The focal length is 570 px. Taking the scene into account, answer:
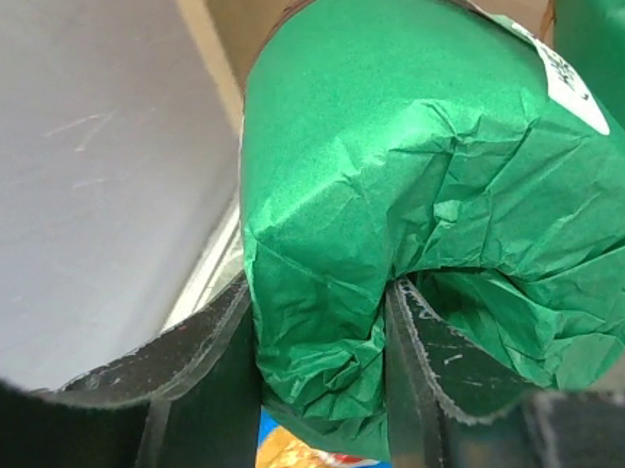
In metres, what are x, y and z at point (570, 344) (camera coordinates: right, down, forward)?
(0.064, 0.027, 0.136)

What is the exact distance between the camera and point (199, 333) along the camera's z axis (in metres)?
0.10

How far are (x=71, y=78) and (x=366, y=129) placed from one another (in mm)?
257

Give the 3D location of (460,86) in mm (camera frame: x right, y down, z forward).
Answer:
(31, -31, 116)

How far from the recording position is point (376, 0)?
142 mm

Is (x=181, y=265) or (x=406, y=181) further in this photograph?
(x=181, y=265)

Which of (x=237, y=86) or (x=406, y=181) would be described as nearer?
(x=406, y=181)

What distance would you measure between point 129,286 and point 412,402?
1.372 feet

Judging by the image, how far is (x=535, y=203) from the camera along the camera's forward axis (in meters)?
0.12

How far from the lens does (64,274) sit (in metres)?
0.38

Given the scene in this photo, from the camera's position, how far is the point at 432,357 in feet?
0.28

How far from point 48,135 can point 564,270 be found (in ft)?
0.94

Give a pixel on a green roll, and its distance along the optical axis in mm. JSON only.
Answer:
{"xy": [441, 252], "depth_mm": 119}

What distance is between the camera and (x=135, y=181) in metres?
0.41

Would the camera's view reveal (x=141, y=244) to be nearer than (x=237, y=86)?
No

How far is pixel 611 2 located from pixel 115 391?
0.642 ft

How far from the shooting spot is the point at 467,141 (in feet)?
0.36

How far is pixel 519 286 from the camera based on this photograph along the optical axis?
129mm
